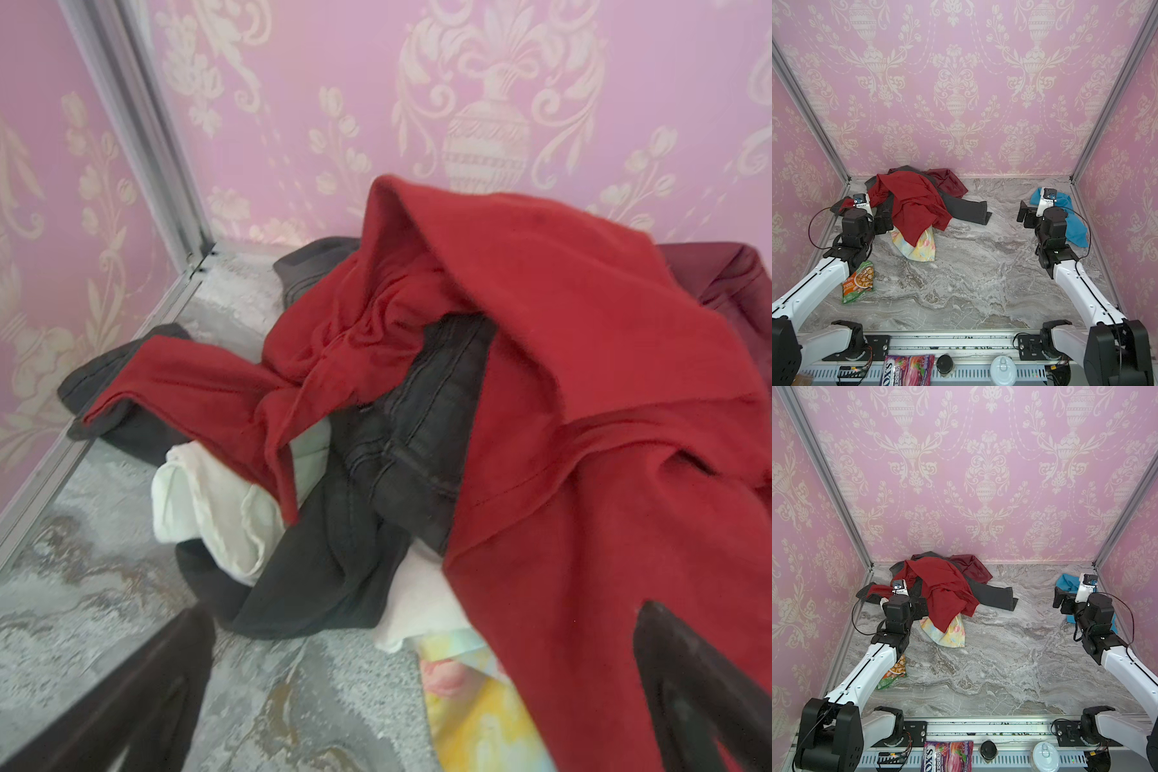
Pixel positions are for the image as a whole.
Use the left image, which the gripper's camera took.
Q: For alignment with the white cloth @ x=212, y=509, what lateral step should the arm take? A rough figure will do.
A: Left by 11 cm
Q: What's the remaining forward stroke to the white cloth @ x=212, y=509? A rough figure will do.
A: 12 cm
